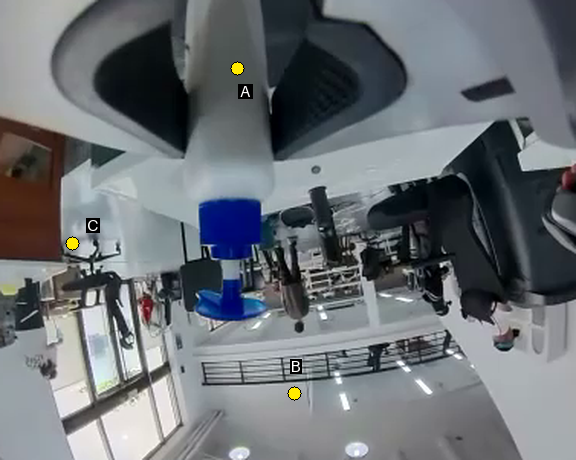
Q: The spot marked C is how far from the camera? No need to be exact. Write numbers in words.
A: five feet
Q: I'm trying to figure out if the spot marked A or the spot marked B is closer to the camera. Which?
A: the spot marked A
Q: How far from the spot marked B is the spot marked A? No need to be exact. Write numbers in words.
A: twenty-four feet
